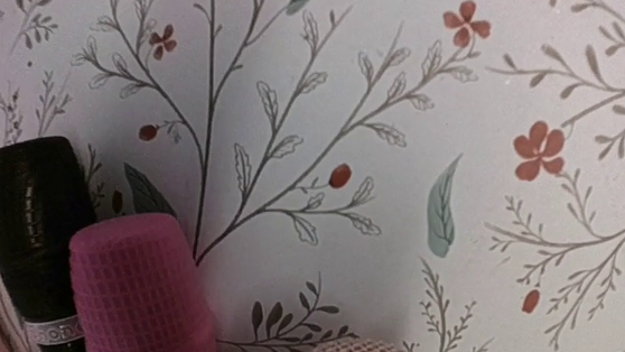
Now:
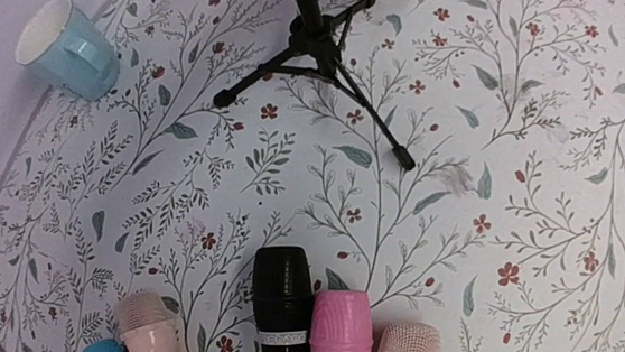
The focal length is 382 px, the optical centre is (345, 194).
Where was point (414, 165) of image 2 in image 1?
out of view
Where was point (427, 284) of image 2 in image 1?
[334, 182]
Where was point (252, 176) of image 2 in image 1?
[21, 22]
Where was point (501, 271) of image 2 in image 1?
[522, 145]
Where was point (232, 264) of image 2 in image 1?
hidden
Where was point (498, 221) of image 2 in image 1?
[510, 19]
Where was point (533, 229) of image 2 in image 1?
[595, 43]
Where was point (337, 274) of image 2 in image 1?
[144, 174]
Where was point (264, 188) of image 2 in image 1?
[34, 36]
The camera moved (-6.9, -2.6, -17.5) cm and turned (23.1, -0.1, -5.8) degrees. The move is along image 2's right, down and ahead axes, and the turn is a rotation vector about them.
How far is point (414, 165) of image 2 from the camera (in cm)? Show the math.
In image 1: out of view, so can't triangulate
Estimated depth ~ 30.2 cm
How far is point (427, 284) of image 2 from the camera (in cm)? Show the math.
In image 1: (334, 182)
Lens distortion: small
Corrected for the turn = (334, 182) rotated by (-23.1, 0.1, 5.8) degrees = (327, 342)
Shift in x = 327 - 427 = -100 px
Pixels from centre = 327 - 345 = -18 px
Depth = (focal length * move right - pixels from centre * move ahead) / shift = (382 * (-6.9) - (-18) * (-17.5)) / (-100) = (-2635.8 - 315) / (-100) = -2950.8 / (-100) = 29.5 cm
